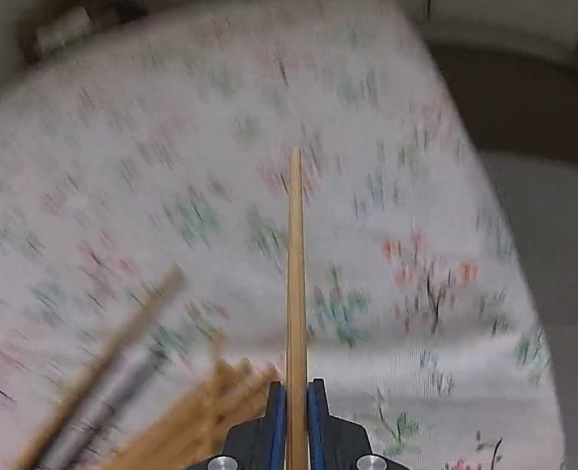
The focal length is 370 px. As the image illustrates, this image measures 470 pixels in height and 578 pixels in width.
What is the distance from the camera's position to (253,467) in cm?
7.1

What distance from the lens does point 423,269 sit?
0.188m

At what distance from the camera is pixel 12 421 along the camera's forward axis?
7.11 inches

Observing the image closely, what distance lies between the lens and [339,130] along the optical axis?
0.247 m

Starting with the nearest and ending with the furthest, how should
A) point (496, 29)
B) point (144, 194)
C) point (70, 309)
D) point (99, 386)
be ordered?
point (99, 386), point (70, 309), point (144, 194), point (496, 29)

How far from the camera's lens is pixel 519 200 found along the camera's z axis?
55.2 cm

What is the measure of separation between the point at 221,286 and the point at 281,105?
144 millimetres

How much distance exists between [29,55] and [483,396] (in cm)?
87.8

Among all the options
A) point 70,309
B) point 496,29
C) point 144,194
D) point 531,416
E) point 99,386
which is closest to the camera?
point 531,416

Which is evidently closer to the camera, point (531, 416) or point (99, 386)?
point (531, 416)

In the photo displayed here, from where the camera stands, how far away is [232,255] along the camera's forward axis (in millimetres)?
213

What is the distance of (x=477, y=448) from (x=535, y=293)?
441mm

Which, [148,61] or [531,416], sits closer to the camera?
[531,416]

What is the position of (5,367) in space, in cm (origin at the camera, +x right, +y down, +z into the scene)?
(-20.9, 8.5, 20.2)

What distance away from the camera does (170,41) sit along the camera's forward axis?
13.94 inches

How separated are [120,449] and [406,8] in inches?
36.19

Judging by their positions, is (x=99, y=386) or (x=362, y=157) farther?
(x=362, y=157)

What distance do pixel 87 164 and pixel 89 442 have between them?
22.0cm

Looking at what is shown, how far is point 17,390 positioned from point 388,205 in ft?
0.897

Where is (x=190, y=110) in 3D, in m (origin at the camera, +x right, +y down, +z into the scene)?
(-0.078, -0.103, 0.285)

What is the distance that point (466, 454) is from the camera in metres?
0.135

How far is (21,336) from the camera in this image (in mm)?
212

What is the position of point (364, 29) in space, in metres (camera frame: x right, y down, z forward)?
(0.067, -0.195, 0.307)
